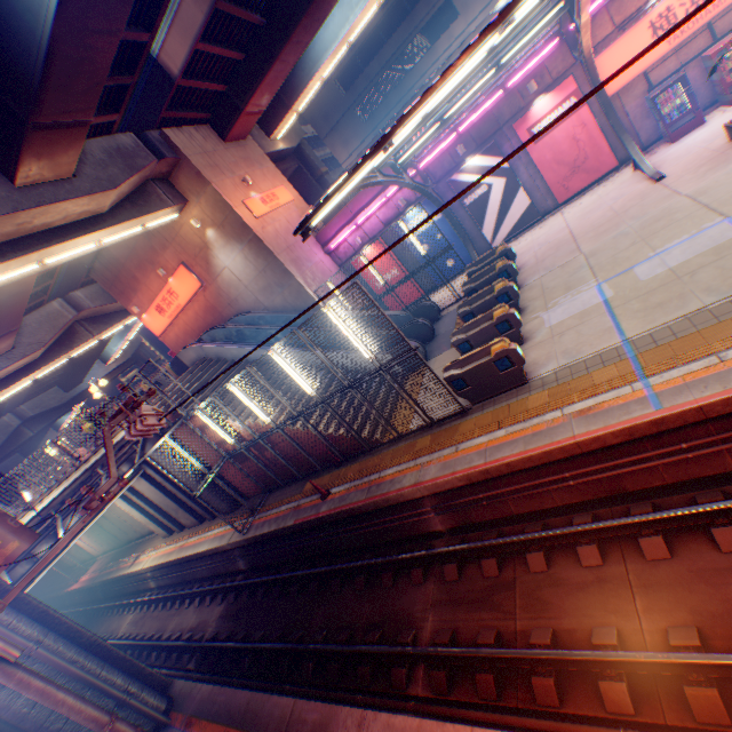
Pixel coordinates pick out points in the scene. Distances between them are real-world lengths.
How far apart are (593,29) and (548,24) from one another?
440 cm

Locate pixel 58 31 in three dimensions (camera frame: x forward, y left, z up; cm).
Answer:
(890, 747, 813)

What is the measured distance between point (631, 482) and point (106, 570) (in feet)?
110

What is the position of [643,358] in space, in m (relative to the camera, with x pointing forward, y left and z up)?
(7.63, -5.78, 0.16)

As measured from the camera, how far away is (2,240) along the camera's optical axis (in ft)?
39.4

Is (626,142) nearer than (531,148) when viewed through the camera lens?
Yes

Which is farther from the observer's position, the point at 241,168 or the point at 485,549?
the point at 241,168

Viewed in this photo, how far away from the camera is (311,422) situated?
13523 mm

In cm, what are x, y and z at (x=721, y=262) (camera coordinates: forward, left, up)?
(813, -789, 230)

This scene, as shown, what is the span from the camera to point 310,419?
45.7ft

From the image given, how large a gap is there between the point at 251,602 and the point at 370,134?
39.9 m

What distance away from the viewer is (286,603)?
11.7 m

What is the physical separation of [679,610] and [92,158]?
21.2 metres

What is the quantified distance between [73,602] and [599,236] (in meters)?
45.8

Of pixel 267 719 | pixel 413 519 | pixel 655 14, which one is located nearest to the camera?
pixel 267 719

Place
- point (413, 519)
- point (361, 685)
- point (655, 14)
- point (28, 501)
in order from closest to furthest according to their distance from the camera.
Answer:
point (361, 685) → point (413, 519) → point (28, 501) → point (655, 14)

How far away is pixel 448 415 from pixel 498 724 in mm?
6450

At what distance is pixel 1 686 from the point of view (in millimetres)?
7875

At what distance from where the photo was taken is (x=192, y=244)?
802 inches

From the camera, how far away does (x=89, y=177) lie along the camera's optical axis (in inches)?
544

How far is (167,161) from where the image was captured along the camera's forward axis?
683 inches

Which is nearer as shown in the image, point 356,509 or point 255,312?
point 356,509

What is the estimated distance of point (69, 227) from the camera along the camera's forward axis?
1393cm
